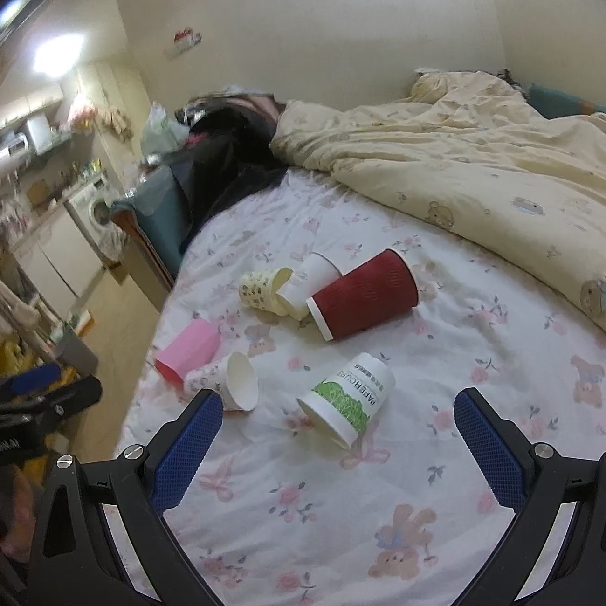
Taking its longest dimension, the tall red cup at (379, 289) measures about 0.13 metres.
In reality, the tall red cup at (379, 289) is 0.07 metres wide.
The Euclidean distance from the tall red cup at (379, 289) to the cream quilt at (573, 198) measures 0.42 metres.
